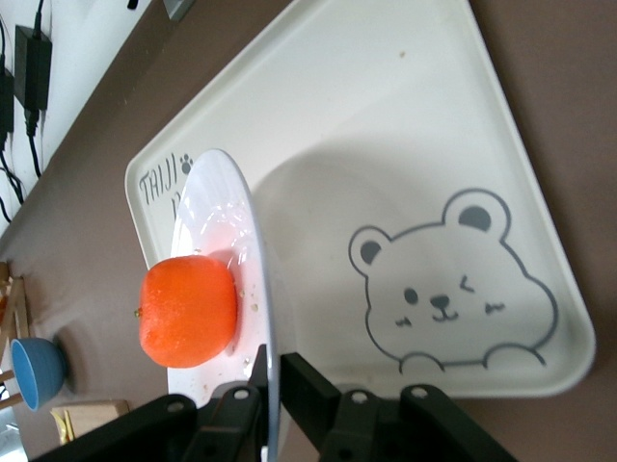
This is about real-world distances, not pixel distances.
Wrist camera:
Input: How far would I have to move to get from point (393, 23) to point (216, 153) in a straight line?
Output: roughly 129 mm
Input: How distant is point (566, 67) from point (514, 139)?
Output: roughly 37 mm
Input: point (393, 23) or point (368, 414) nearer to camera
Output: point (368, 414)
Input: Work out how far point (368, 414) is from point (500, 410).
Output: roughly 153 mm
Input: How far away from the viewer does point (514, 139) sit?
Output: roughly 186 mm
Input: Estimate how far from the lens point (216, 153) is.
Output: roughly 198 mm
